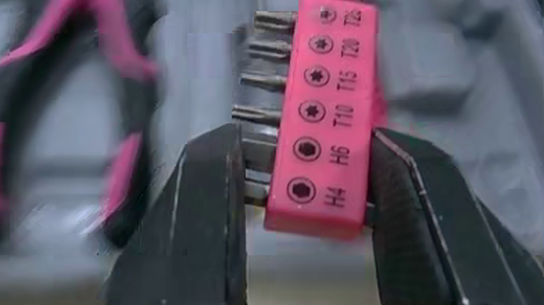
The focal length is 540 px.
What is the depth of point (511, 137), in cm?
19.0
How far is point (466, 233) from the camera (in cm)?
6.5
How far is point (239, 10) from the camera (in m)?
0.206
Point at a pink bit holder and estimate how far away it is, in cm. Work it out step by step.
Position in the image: (321, 99)
Opposite edges: (283, 106), (380, 121)
Apparent size = √((380 - 283)² + (121 - 106)²) = 98 px
Physical size ≈ 1.7 cm
Depth = focal length × physical size / apparent size = 540 × 1.7 / 98 = 9.4 cm
